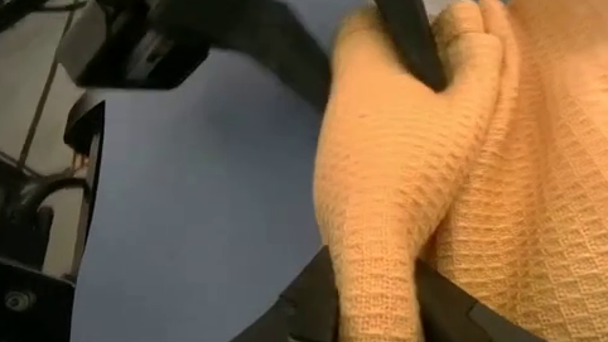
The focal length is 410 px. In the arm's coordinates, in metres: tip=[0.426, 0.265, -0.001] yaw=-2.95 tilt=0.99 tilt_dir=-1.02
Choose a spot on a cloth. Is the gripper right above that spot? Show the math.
Cloth: pixel (543, 174)
Going straight down, the gripper lands at: (368, 260)
Gap right in the image ≈ 0.047 m
Gap up in the image ≈ 0.022 m
Image right, in the arm's axes = (cos(yaw), sin(yaw)) = (cos(-2.95), sin(-2.95)) = (-0.982, -0.190)
Image up, in the arm's axes = (-sin(yaw), cos(yaw)) = (0.190, -0.982)
Move = gap right * image right + gap up * image up = 0.047 * (-0.982, -0.190) + 0.022 * (0.190, -0.982) = (-0.042, -0.031) m
Target = tip + move = (0.426, 0.265) + (-0.042, -0.031) = (0.384, 0.234) m
Length of the move = sqrt((-0.042)^2 + (-0.031)^2) = 0.052 m
Lined up (within 0.02 m)? 0.052 >= 0.02, so no
